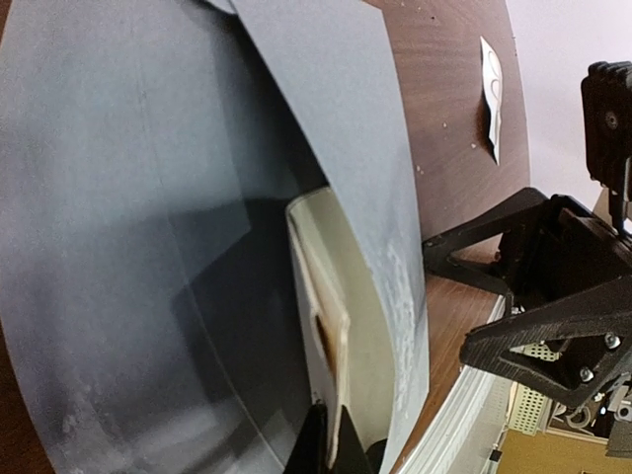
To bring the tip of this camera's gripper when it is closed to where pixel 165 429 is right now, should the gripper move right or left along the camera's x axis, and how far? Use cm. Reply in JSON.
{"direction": "left", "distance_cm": 4.1}

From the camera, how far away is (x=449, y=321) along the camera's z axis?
216 millimetres

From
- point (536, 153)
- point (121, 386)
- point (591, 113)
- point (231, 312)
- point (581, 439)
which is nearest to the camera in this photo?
point (121, 386)

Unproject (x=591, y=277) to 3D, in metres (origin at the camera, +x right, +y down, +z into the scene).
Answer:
(0.124, 0.014, 0.121)

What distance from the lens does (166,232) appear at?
6.7 centimetres

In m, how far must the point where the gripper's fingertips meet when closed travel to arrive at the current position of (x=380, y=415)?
0.042

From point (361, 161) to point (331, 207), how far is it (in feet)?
0.077

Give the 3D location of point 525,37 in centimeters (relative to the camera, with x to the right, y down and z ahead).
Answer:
(35.0, -36.5, 42.7)

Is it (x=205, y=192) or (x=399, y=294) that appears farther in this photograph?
(x=399, y=294)

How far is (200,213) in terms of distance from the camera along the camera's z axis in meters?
0.073

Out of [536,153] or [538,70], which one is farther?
[536,153]

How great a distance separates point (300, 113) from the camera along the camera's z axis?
0.088 metres

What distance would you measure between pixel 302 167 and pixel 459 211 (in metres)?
0.149

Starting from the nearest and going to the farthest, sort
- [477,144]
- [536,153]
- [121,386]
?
[121,386] < [477,144] < [536,153]

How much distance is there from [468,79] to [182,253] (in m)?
0.243

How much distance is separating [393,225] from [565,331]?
7.8cm

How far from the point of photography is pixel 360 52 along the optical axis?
10.9 centimetres

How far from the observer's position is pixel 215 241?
0.077 metres

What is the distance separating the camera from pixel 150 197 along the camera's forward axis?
64 mm

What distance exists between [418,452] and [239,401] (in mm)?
187

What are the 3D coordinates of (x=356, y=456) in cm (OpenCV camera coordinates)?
(0.7, 4.7, 6.4)

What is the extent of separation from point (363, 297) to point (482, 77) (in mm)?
251

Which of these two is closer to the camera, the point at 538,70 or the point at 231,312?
the point at 231,312

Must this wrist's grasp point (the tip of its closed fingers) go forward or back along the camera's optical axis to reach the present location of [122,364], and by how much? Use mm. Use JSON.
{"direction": "back", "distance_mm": 32}

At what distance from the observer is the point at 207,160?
0.073 meters

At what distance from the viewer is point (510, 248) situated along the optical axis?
17.0 centimetres

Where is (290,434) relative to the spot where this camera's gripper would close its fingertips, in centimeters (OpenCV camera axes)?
(-1.3, 1.3, 1.0)
